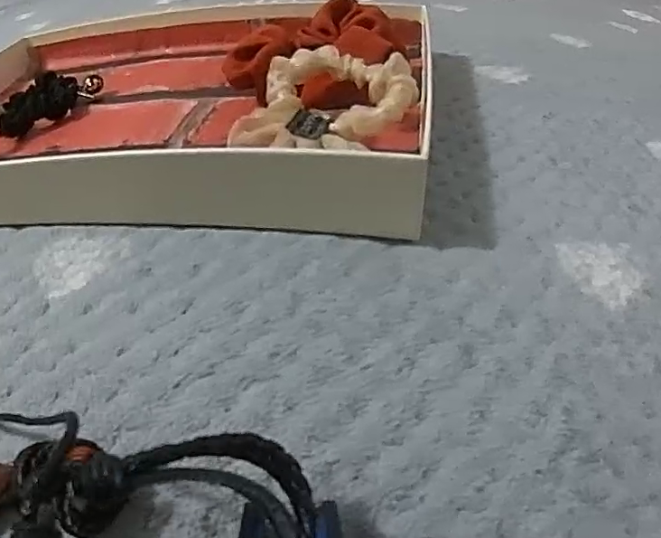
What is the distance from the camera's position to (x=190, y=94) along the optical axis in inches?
12.72

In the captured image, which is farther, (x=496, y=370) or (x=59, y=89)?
(x=59, y=89)

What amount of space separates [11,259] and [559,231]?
223 mm

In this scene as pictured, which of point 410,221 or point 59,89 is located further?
point 59,89

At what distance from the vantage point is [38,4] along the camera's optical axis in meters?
0.802

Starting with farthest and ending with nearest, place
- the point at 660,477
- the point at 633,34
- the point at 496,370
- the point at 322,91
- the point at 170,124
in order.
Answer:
the point at 633,34 > the point at 170,124 > the point at 322,91 > the point at 496,370 > the point at 660,477

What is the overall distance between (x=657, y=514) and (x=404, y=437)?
0.241 feet

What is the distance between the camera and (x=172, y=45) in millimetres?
401

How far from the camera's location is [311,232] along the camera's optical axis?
208 mm

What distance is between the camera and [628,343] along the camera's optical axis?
0.163 m

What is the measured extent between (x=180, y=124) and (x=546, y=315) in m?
0.211

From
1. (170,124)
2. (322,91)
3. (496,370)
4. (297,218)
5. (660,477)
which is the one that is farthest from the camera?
(170,124)

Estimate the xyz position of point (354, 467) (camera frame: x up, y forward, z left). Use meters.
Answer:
(-0.049, 0.133, -0.006)

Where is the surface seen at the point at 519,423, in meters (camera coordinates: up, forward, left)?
(-0.040, 0.142, -0.052)

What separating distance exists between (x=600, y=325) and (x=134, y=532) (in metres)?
0.155

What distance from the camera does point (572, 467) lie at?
130 mm

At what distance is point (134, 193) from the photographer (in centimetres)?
20.5

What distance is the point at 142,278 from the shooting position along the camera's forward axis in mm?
190

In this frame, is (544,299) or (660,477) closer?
(660,477)

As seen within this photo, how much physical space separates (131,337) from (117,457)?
0.045 m

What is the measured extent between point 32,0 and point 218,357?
1.038m

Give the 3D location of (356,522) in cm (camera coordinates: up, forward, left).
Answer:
(-5.9, 12.2, -0.7)

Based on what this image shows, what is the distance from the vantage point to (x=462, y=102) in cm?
31.3
